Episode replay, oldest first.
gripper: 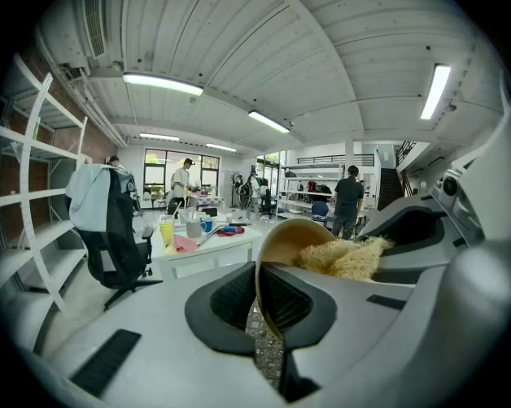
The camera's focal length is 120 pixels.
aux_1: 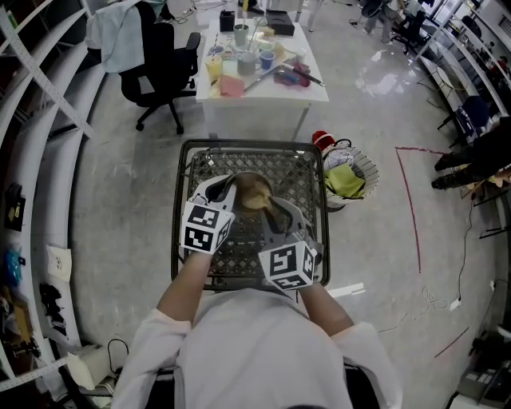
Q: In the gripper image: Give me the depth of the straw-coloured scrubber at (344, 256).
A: 0.09m
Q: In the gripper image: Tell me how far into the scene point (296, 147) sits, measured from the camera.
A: 4.05m
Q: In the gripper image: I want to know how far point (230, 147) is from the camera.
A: 4.49m
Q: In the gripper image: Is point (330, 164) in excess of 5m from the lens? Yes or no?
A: no
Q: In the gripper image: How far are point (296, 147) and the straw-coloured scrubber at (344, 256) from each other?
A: 4.67m
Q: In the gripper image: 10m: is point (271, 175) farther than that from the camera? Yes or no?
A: no
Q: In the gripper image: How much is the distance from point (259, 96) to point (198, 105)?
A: 1.36m
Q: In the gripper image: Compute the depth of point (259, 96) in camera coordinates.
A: 1.95m
